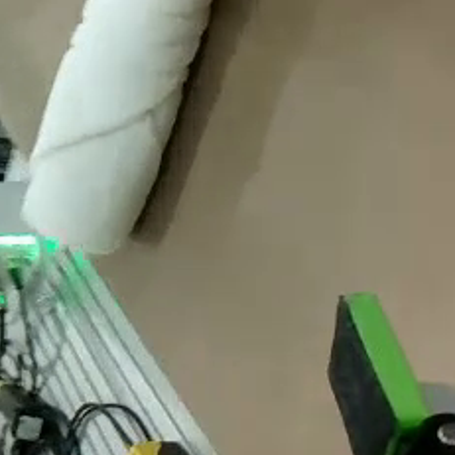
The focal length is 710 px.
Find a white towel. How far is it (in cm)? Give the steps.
Position in the image: (113, 107)
Edges: (58, 75), (176, 114)
Size in pixels = √((176 − 58)² + (114 − 75)²) = 124 px
Real size ≈ 8.3 cm
Distance from the camera = focal length × real size ÷ size in pixels = 710 × 8.3 ÷ 124 = 47.5 cm
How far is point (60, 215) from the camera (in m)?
0.47
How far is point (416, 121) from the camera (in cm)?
31.6
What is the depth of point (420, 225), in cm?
30.5
